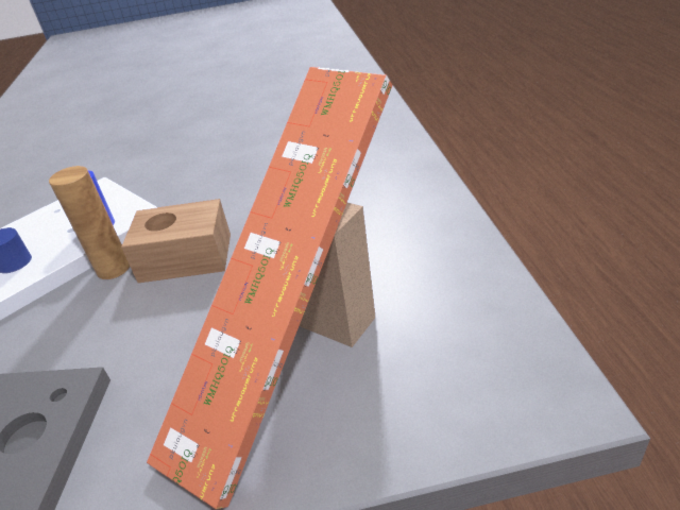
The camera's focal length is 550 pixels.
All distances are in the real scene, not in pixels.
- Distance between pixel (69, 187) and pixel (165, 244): 8 centimeters
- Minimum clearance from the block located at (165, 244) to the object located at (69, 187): 1 centimeter
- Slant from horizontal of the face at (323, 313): 90°
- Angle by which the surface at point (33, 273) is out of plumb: 90°
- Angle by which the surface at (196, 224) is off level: 0°
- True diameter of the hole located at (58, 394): 1 centimeter
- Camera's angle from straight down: 52°
